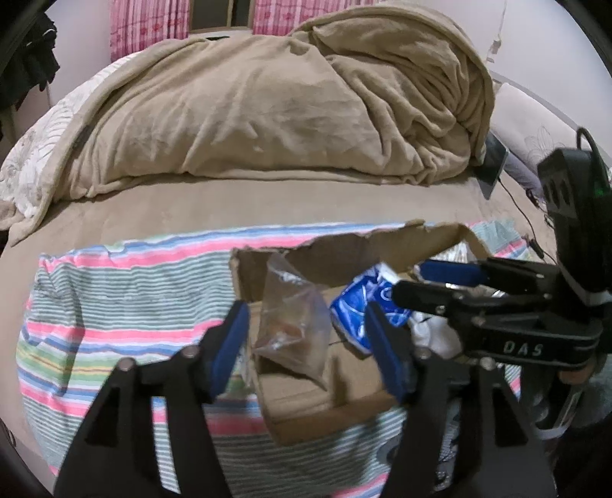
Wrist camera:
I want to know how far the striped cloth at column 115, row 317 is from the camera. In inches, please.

6.8 inches

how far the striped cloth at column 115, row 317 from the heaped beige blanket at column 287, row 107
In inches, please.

13.8 inches

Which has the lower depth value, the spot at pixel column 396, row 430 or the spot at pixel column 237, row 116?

the spot at pixel column 396, row 430

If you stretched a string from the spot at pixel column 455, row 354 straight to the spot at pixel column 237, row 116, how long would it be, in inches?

14.7 inches

